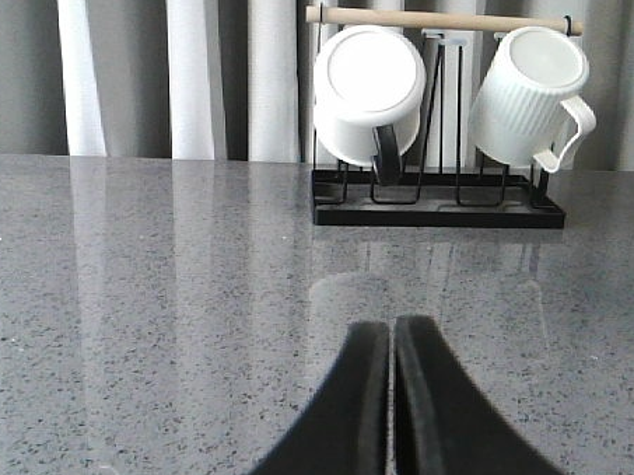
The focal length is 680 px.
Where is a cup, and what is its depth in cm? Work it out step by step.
Position in the image: (526, 100)
Edges: (510, 165), (568, 40)
Span in the image = √((568 - 510)² + (165 - 40)²) = 138 px
Actual span ≈ 11.6 cm
Depth = focal length × actual span / span in the image = 680 × 11.6 / 138 = 57.2 cm
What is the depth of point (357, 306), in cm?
44.4
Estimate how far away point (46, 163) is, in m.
0.704
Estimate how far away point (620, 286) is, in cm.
49.9
